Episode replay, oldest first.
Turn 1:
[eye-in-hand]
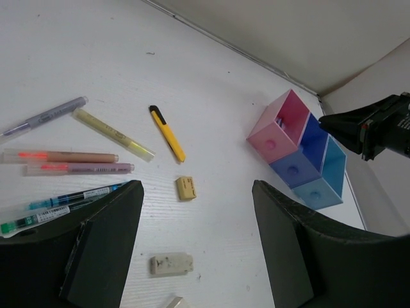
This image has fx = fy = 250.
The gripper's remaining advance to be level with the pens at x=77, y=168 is 3.6 inches.
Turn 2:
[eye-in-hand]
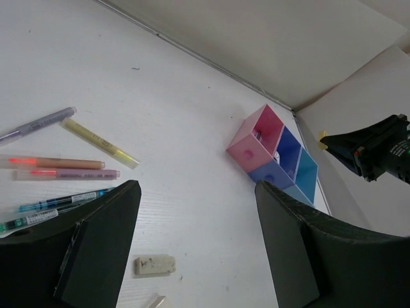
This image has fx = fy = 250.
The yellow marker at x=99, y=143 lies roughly 10.1 inches from the fingertips.
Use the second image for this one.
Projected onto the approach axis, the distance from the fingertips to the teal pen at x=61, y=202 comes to 2.4 inches.
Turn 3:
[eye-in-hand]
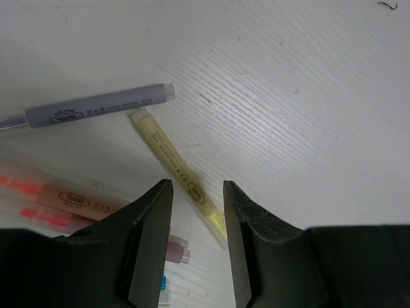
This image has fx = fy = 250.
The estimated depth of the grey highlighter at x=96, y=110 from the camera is 5.6 inches.
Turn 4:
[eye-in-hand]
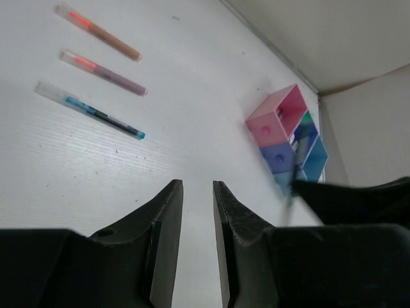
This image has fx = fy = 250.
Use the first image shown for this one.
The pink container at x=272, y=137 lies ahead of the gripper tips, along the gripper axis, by 10.1 inches.
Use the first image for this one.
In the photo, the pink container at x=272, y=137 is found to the right of the gripper.
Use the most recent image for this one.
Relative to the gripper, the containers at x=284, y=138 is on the right.
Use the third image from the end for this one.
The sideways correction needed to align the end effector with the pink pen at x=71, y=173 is 6.4 inches to the left.
